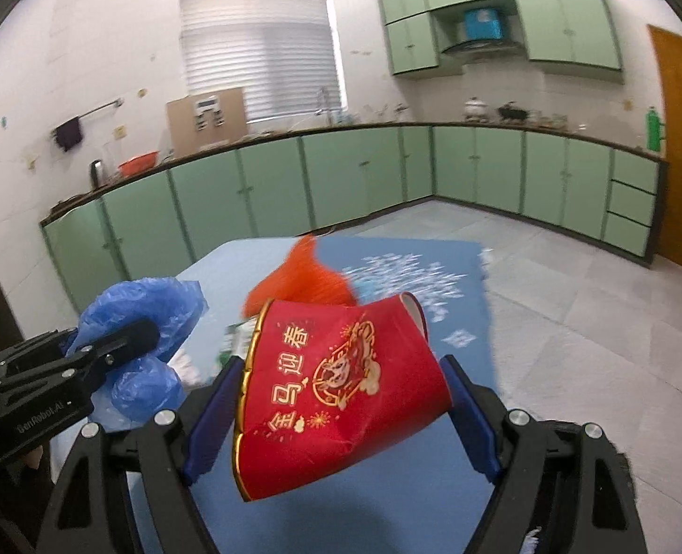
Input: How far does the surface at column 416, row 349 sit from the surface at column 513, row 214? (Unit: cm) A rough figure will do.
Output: 240cm
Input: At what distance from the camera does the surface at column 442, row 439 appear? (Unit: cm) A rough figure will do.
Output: 19cm.
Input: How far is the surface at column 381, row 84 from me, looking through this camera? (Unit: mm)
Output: It's 2431mm away.
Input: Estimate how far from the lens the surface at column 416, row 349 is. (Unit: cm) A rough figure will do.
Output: I'd estimate 9cm.
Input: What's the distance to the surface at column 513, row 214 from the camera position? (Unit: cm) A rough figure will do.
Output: It's about 199cm away.
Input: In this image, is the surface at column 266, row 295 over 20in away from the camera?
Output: nope
